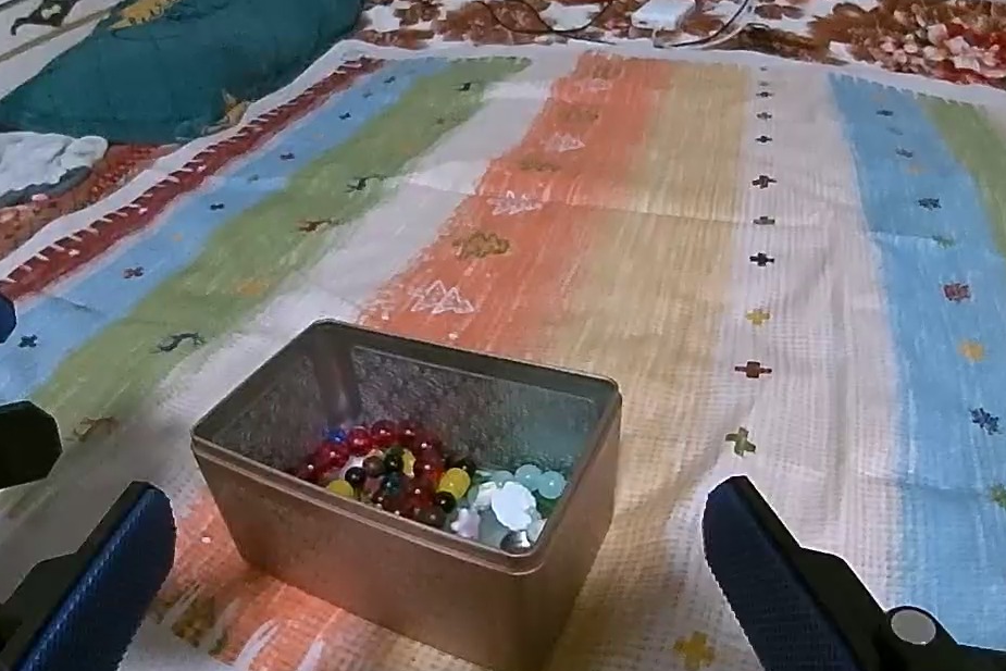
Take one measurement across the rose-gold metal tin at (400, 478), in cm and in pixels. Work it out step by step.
True size ≈ 11.3 cm
Edge pixels: (348, 611), (451, 348)
Apparent size = √((451 − 348)² + (611 − 348)²) = 282 px
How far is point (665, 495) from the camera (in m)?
0.267
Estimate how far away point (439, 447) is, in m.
0.297
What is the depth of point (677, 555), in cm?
23.6
